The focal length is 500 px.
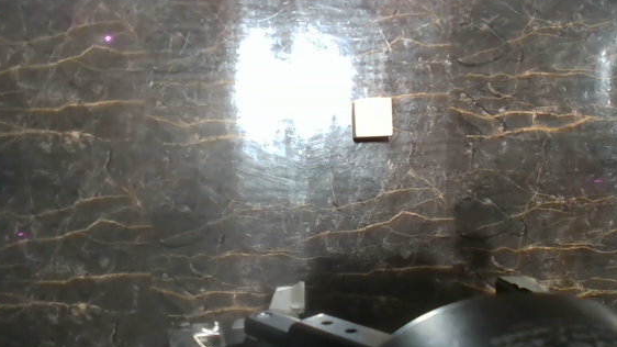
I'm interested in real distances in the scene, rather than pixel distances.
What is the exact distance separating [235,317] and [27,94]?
258mm

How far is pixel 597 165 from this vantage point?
0.42 m

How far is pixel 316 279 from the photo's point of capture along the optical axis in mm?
423

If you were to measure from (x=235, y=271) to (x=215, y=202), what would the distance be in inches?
2.42

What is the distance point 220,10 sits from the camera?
0.42m

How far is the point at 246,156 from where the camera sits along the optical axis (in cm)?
42.4

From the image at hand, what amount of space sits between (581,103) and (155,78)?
1.183 ft

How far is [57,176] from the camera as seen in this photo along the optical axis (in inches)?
16.77

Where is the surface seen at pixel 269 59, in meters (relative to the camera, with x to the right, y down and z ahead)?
(-0.033, -0.096, 0.422)

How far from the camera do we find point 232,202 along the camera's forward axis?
0.42m

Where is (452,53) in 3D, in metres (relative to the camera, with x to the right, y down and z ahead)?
(0.122, -0.101, 0.420)

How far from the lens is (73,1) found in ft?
1.39

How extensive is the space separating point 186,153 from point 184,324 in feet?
0.48

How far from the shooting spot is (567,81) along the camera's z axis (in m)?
0.42

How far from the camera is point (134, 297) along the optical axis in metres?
0.43

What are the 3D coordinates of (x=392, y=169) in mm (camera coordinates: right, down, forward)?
(72, -3, 423)

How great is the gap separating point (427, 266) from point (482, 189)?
80 mm

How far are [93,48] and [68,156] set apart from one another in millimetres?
94
